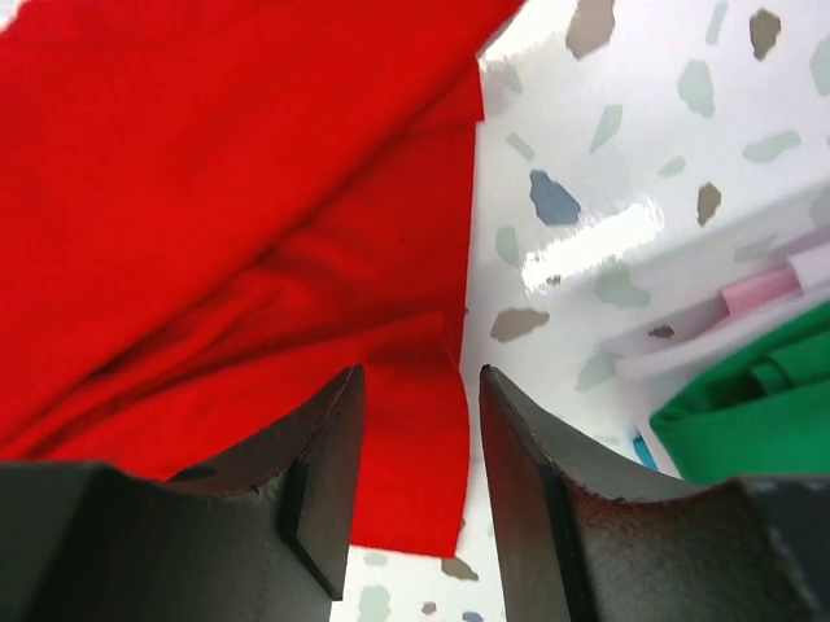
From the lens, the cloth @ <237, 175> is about 15.7 cm away.
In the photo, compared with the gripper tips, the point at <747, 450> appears lower.
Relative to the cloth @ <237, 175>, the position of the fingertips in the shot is lower.
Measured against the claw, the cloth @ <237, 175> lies left.
